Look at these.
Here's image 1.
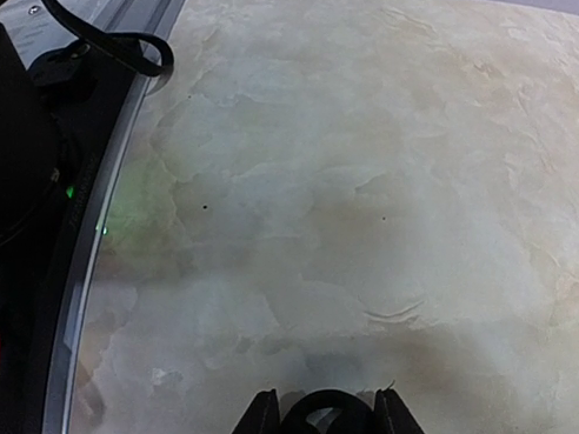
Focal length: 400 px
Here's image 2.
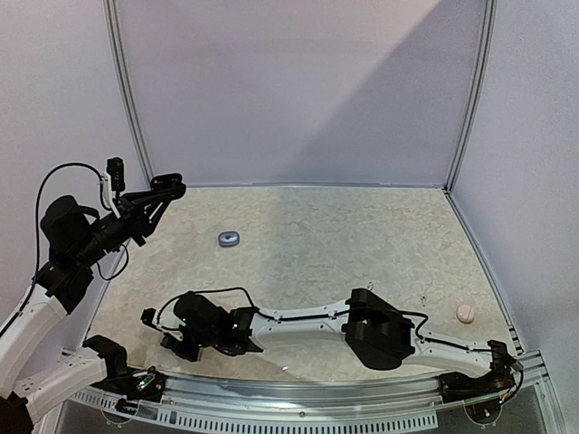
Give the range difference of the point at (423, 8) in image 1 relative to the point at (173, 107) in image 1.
1.7 inches
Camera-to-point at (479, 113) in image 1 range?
6.2 inches
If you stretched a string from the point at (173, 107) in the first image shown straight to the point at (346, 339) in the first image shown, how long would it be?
4.8 inches
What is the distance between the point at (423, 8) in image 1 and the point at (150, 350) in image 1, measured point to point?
9.0 inches
